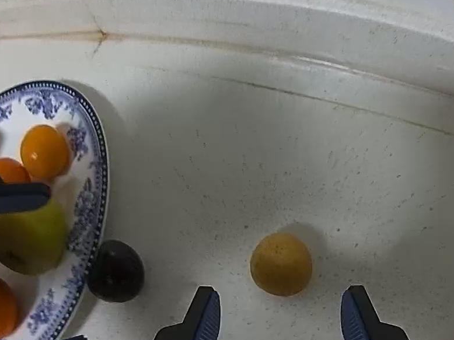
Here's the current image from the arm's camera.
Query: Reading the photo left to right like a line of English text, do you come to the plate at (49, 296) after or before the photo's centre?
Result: before
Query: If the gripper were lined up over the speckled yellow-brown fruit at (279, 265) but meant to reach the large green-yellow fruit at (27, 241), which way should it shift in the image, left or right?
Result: left
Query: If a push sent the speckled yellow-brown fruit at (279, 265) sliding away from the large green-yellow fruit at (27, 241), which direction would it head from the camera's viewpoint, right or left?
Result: right
